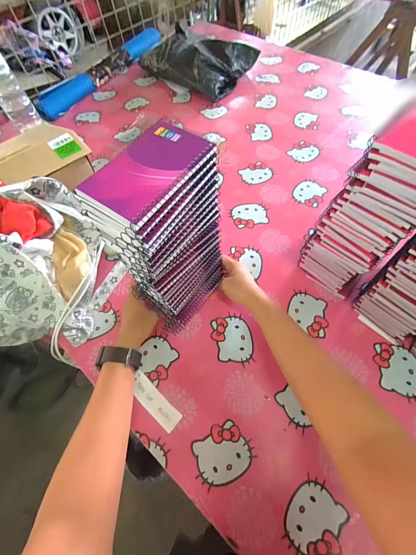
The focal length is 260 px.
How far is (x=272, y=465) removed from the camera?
378 mm

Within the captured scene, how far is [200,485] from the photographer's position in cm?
36.9

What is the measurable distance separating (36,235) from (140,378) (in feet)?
1.053

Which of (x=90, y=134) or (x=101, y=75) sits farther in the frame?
(x=101, y=75)

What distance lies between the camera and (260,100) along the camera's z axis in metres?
0.812

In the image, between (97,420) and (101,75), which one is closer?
(97,420)

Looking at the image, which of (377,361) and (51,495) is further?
(377,361)

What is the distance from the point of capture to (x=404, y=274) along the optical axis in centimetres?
35.6

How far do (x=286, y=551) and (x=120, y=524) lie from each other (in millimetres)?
919

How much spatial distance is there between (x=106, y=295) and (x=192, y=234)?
0.281 m

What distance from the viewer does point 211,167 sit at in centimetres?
28.7

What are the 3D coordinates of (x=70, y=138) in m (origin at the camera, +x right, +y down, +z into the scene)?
(-0.302, -0.305, 0.564)

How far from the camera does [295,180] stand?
2.109 ft

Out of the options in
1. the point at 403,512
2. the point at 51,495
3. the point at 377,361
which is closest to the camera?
the point at 403,512

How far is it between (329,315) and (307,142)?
19.64 inches

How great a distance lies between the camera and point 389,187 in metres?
0.298

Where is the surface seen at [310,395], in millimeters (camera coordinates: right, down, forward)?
(123, 141, 309)

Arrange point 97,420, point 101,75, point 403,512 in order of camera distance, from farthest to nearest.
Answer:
1. point 101,75
2. point 97,420
3. point 403,512

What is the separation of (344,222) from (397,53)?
1.947m

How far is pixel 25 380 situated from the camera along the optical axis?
3.911 ft

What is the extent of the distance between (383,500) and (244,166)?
2.182 feet

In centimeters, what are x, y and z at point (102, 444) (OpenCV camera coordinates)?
(-12.5, 19.9, 30.6)

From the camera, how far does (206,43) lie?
0.809 meters
